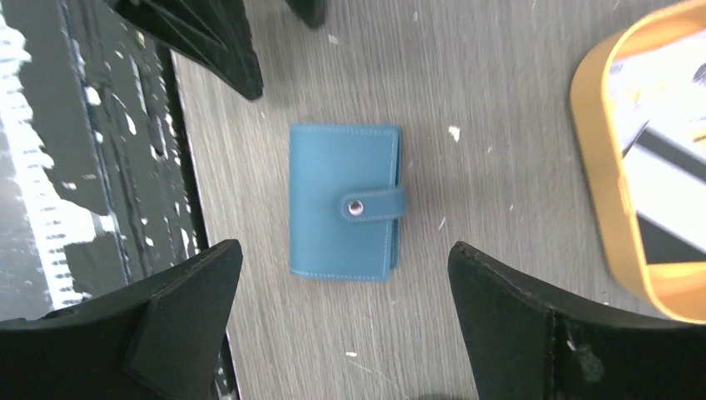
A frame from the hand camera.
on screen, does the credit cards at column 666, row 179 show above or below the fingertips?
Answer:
above
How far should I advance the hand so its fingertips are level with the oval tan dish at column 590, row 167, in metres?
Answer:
0.087 metres
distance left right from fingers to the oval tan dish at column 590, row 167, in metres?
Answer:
0.163 metres right
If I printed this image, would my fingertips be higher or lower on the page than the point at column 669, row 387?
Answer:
higher
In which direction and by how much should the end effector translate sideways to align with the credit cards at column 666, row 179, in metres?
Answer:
0.209 metres right
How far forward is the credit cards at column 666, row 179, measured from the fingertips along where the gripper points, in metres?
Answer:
0.078 metres
